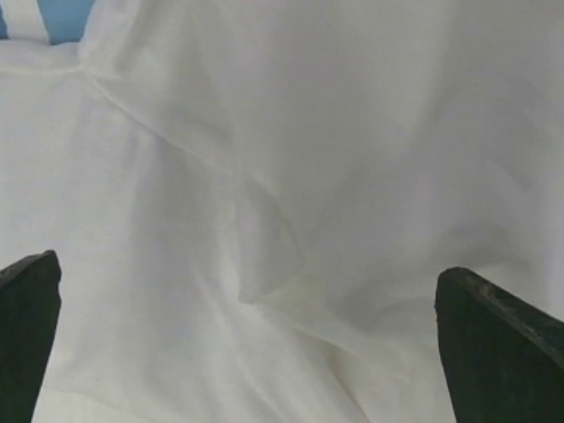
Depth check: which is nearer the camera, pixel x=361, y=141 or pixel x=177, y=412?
Pixel x=361, y=141.
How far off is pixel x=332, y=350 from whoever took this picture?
About 20.1cm.
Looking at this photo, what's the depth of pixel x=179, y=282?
About 20.4cm.
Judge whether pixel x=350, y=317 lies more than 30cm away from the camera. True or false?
False.
